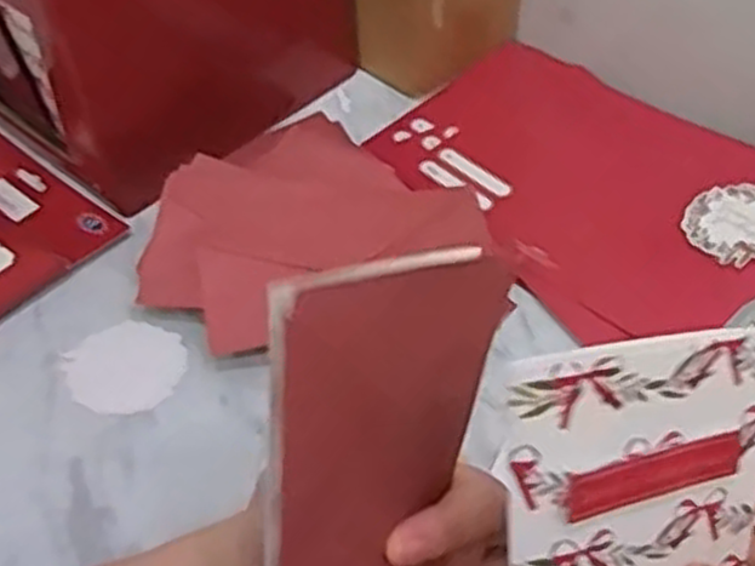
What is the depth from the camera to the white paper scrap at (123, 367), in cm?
54.9
